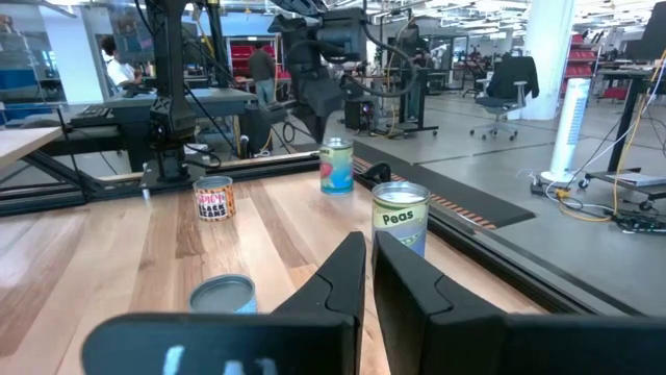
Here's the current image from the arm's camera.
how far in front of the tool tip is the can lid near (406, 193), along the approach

274 mm

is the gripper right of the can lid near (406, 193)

no

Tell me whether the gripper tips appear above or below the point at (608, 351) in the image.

above

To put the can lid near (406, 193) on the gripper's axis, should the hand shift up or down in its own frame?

down

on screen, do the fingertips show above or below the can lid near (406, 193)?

below

